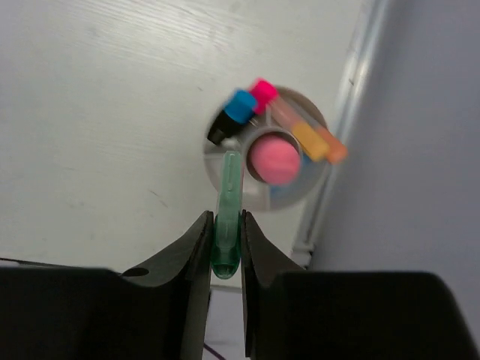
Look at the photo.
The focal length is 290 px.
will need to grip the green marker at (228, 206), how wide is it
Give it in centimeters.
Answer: About 1.1 centimeters
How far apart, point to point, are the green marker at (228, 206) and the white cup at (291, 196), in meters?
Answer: About 0.240 meters
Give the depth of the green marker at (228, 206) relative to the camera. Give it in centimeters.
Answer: About 14.2 centimeters
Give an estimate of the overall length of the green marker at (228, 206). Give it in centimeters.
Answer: About 6.4 centimeters
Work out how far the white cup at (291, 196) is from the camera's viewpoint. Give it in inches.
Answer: About 14.6 inches
